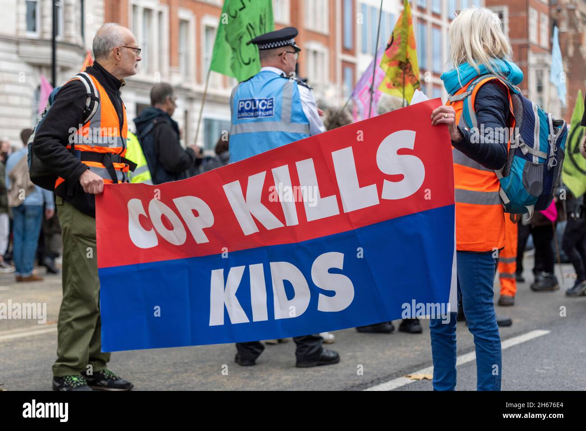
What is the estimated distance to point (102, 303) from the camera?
443 cm

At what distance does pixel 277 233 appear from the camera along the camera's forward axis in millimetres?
4234

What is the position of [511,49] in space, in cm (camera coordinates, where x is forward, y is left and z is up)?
(405, -110, 84)

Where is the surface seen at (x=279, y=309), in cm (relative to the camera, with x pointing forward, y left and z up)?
(419, 7, -49)

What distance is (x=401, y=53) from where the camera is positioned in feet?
28.0

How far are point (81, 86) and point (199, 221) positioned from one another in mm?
1170

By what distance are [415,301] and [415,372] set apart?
1.82 m

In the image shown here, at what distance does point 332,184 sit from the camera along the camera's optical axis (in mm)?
4117

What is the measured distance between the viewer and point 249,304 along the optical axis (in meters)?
4.25

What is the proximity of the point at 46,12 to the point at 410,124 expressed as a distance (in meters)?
26.2

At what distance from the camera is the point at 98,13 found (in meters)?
30.3

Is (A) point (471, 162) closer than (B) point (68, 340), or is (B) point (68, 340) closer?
(A) point (471, 162)

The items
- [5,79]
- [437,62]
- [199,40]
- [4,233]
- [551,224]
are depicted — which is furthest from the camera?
[437,62]

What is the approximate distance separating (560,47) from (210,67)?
261 inches

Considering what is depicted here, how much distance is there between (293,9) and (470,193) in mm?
39830

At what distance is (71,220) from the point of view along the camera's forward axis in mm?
4879

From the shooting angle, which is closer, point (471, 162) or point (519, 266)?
point (471, 162)

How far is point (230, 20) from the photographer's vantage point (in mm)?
7883

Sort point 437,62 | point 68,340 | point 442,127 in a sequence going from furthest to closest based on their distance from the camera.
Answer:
point 437,62, point 68,340, point 442,127

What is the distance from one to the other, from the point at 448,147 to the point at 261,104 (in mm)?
2152

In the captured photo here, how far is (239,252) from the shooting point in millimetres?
4289

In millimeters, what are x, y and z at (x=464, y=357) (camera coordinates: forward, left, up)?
(5965, -1270, -1051)

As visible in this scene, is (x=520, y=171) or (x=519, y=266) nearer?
(x=520, y=171)
